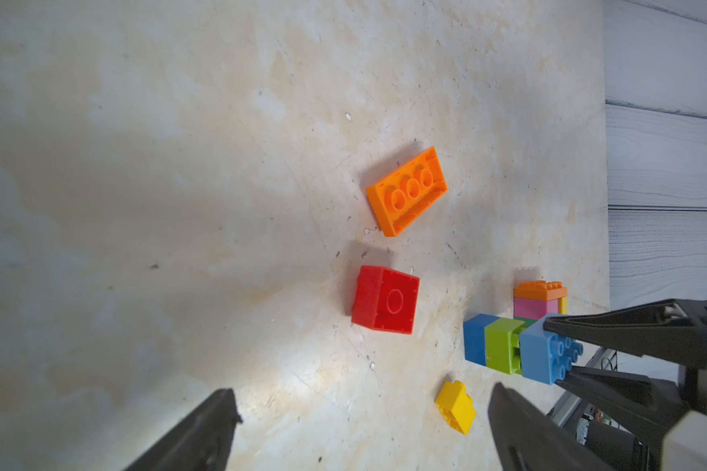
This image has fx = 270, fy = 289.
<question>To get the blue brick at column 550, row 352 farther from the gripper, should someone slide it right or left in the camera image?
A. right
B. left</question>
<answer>A</answer>
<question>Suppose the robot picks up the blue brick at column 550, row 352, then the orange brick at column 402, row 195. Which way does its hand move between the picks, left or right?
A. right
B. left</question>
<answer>B</answer>
